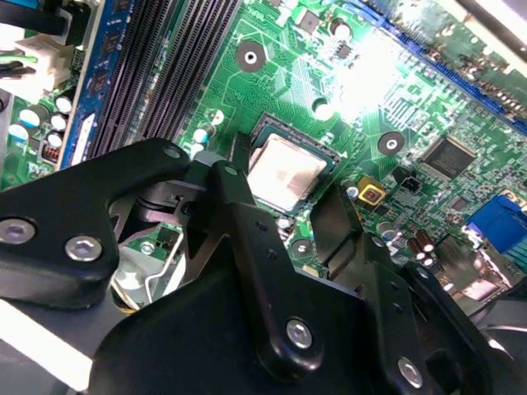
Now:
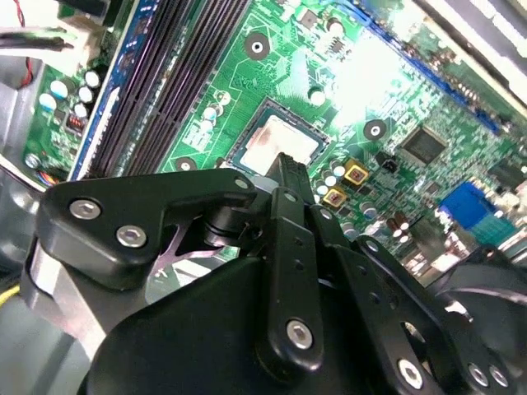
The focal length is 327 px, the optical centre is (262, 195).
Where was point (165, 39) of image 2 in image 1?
[143, 55]
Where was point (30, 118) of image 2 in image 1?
[4, 149]
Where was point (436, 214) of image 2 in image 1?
[464, 231]
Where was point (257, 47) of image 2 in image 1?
[250, 57]
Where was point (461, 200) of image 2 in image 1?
[493, 216]
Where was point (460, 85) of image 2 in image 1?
[500, 94]
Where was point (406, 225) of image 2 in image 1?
[430, 246]
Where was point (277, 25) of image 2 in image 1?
[273, 30]
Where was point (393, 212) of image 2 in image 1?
[414, 232]
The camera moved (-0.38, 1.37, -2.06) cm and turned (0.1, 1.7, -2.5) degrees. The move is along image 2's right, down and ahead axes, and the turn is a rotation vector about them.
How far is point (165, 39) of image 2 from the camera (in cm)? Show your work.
Same point in image 1: (143, 55)
Lens distortion: small
Corrected for the turn = (143, 55) rotated by (-0.1, -1.7, 2.5) degrees = (138, 49)
Shift in x = 138 − 165 = -27 px
Pixels from centre = 138 − 262 = -124 px
Depth = (focal length × move right − pixels from centre × move ahead) / shift = (327 × (-0.38) − (-124) × (-2.06)) / (-27) = (-124.26 − 255.44) / (-27) = -379.7 / (-27) = 14.1 cm
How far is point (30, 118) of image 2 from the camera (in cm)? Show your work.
Same point in image 1: (4, 149)
Lens distortion: small
Corrected for the turn = (4, 149) rotated by (-0.1, -1.7, 2.5) degrees = (-10, 137)
Shift in x = -10 − 30 = -40 px
Pixels from centre = -10 − 262 = -272 px
Depth = (focal length × move right − pixels from centre × move ahead) / shift = (327 × (-0.38) − (-272) × (-2.06)) / (-40) = (-124.26 − 560.32) / (-40) = -684.58 / (-40) = 17.1 cm
